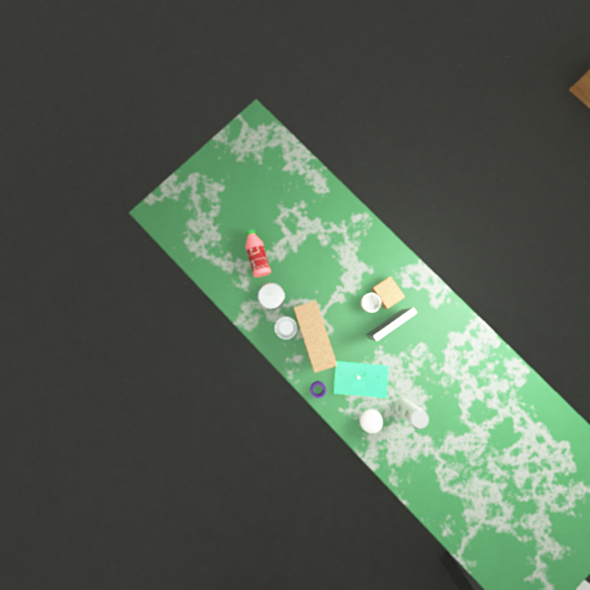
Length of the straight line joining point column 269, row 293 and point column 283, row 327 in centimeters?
Roughly 12.1 centimetres

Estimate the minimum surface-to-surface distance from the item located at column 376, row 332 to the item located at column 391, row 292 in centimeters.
Roughly 3.2 centimetres

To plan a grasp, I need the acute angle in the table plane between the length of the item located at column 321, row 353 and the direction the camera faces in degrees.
Roughly 18 deg

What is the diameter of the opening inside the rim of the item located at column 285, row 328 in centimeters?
Roughly 6.4 centimetres

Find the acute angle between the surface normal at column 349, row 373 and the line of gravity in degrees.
Roughly 0 deg

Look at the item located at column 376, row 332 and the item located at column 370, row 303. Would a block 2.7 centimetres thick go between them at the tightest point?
Yes

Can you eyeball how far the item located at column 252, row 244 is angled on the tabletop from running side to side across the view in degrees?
Roughly 74 deg

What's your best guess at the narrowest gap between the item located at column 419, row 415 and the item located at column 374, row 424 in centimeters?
Roughly 5.5 centimetres

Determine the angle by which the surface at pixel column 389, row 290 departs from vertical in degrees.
Roughly 90 deg

